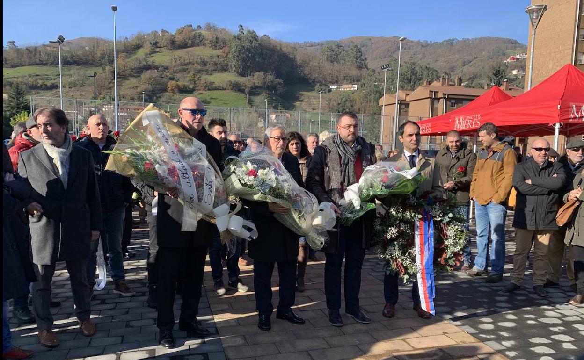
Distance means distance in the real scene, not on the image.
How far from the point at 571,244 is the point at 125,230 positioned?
6.14 meters

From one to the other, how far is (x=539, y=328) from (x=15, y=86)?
54.2 metres

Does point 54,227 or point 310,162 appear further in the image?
point 310,162

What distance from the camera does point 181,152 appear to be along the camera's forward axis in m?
3.46

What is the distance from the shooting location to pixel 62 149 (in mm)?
3635

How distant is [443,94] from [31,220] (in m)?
56.7

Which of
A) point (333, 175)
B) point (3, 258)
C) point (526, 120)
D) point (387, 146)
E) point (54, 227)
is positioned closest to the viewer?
point (3, 258)

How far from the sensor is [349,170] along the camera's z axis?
14.0 feet

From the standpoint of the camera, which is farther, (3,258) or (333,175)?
(333,175)

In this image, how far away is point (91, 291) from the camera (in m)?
4.82

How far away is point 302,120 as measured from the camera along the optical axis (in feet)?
91.8

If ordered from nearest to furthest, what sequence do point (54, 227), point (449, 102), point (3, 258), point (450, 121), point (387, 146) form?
point (3, 258) → point (54, 227) → point (450, 121) → point (387, 146) → point (449, 102)

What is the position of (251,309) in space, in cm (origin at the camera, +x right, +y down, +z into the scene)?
(-44, 138, 461)

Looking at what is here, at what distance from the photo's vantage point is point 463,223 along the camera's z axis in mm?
4312

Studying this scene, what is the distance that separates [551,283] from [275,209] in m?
4.04

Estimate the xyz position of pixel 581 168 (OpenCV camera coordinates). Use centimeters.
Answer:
(363, -14, 541)

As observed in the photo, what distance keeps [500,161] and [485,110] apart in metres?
2.58

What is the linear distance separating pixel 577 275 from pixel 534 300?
1.92ft

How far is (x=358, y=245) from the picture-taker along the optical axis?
429 cm

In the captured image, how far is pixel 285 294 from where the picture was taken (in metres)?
4.21

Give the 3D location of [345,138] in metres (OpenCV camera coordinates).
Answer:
(0.53, -0.41, 4.27)

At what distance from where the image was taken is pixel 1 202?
2703 millimetres
